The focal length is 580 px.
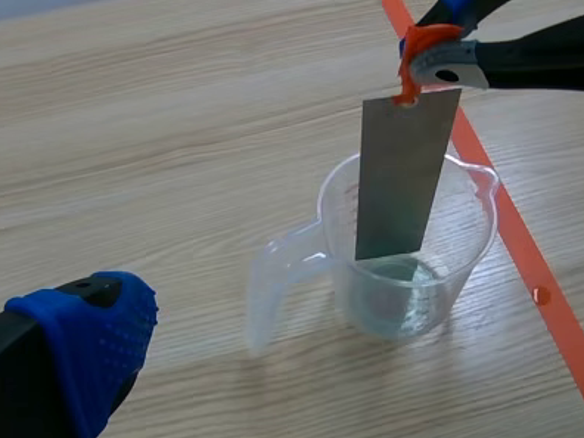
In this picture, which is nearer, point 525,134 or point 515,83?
point 515,83

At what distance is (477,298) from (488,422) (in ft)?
0.26

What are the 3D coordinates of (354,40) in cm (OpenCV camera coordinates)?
(5.6, -15.5, 51.9)

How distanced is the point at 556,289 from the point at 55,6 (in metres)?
0.87

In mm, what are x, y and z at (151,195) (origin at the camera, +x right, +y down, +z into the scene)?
(-102, -16, 438)

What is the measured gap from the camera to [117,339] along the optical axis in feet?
0.32

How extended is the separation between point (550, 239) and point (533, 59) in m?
0.22

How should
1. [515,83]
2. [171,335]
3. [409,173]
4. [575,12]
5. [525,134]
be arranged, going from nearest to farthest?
[515,83], [409,173], [171,335], [525,134], [575,12]

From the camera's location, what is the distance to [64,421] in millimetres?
89

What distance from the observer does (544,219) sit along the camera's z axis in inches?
15.29

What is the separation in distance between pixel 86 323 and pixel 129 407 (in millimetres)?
276

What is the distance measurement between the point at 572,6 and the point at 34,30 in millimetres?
493

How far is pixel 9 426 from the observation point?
0.254ft

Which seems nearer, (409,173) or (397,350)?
(409,173)

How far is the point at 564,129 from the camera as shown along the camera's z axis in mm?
435

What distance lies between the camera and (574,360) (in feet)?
1.07

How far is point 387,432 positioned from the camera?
0.32 m

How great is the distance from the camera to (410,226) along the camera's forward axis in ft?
1.08

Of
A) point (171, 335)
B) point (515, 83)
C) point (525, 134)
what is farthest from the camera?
point (525, 134)

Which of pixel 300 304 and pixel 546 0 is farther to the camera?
pixel 546 0

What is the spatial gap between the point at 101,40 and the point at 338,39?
0.703 ft

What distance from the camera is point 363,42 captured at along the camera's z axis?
51.7 centimetres

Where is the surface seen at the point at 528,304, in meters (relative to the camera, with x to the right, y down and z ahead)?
(0.149, 0.054, 0.352)
